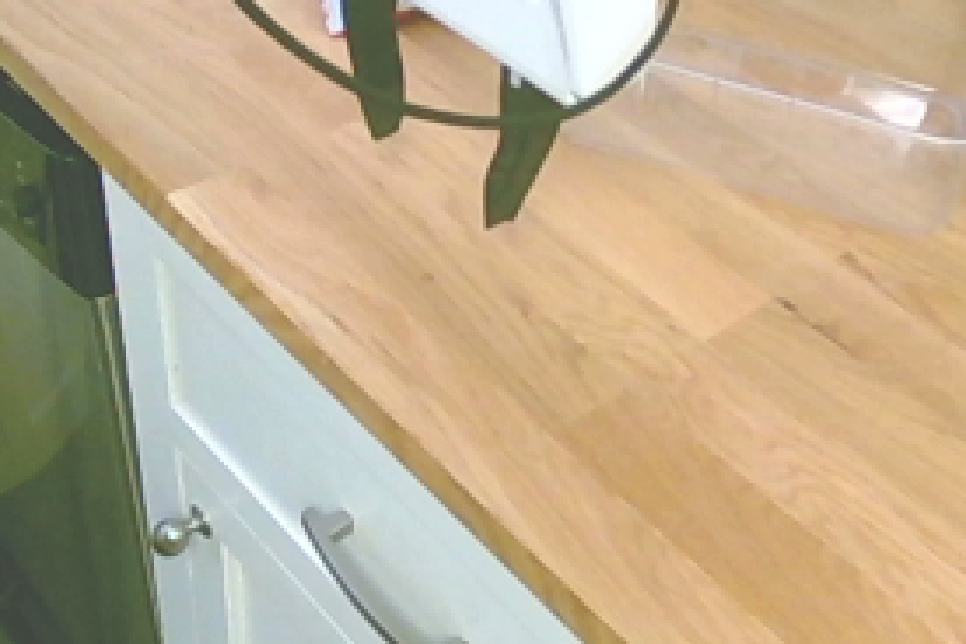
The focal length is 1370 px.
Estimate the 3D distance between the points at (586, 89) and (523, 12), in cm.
4.0
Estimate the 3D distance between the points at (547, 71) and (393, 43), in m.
0.130
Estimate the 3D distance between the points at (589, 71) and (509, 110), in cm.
6.8
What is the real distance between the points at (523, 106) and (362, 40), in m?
0.110
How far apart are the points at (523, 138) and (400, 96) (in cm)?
10.4
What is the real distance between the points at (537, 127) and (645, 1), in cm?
8.8
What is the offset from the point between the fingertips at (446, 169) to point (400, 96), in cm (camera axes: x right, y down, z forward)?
-2.3, -3.6, 1.3
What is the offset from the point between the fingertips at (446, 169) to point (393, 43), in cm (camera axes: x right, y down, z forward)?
-2.4, -5.9, -0.9
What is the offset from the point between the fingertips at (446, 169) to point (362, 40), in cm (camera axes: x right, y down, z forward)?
-3.8, -6.0, -1.2
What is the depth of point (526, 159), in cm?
59.8
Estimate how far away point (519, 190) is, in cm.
61.3
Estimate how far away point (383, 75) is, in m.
0.647
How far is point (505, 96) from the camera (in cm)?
57.5
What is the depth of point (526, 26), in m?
0.536
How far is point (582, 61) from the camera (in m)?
0.516
